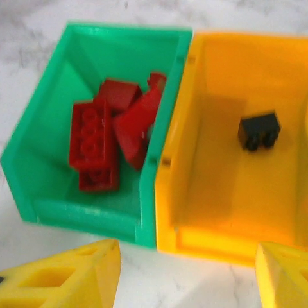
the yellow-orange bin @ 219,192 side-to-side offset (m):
0.028 to the right
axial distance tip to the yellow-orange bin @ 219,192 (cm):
12.9
